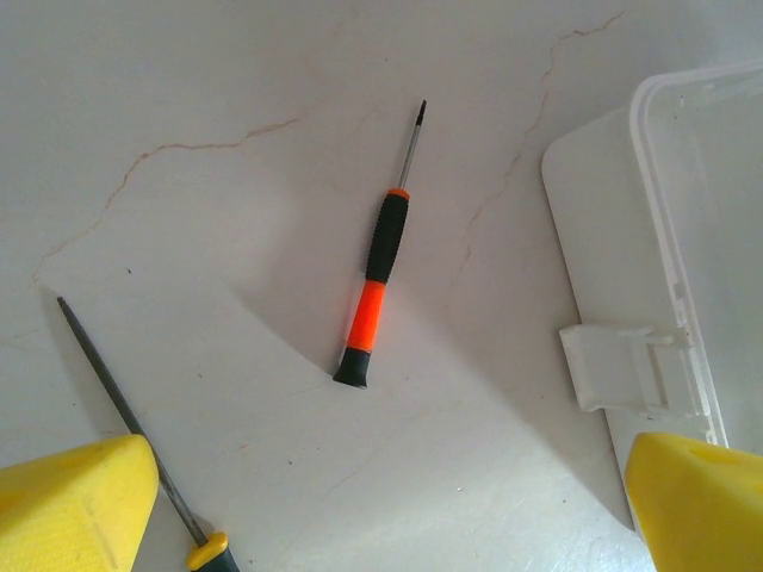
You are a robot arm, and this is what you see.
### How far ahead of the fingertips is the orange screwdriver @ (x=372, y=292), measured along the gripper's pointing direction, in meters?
0.124 m.

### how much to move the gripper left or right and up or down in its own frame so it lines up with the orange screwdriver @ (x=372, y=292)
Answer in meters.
0.007 m to the left; 0.024 m down.

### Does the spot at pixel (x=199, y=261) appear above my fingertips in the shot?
Yes.

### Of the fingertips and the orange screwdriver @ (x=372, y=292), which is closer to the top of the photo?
The orange screwdriver @ (x=372, y=292).

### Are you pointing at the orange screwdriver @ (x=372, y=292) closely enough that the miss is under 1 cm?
No.

